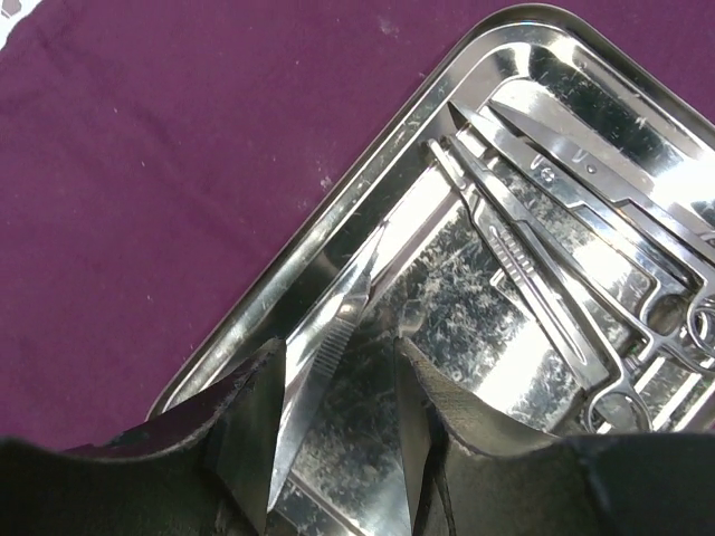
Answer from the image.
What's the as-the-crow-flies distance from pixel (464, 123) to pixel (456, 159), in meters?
about 0.015 meters
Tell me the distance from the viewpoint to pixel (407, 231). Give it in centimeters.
about 17.3 centimeters
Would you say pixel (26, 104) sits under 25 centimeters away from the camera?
yes
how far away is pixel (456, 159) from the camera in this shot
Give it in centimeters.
about 17.3 centimeters
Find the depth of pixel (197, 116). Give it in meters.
about 0.176 meters
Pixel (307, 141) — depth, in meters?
about 0.175 meters
